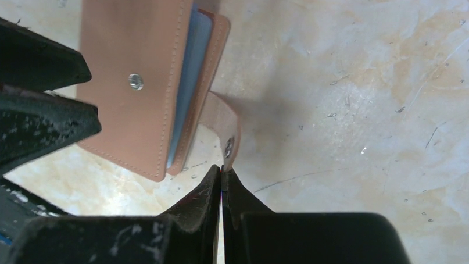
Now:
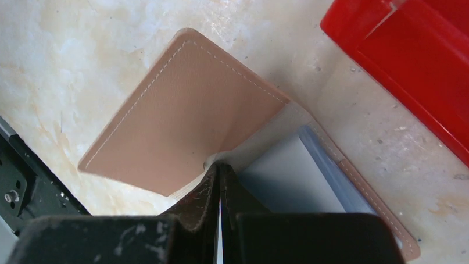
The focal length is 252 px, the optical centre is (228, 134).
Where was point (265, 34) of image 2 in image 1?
out of view
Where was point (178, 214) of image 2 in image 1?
on the gripper
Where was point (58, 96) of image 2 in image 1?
out of view
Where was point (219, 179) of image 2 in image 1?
on the gripper
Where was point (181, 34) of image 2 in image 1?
out of view
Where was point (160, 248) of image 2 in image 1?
on the gripper
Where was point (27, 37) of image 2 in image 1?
out of view
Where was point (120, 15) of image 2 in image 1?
out of view
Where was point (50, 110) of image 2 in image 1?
out of view
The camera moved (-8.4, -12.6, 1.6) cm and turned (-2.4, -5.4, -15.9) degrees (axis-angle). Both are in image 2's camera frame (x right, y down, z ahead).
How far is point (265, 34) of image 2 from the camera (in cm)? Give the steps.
Same point in image 1: out of view, so can't triangulate
Estimated depth ≈ 12.5 cm
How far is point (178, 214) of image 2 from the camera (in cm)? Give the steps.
Same point in image 1: it moves with the camera, so can't triangulate
Estimated depth ≈ 7.7 cm
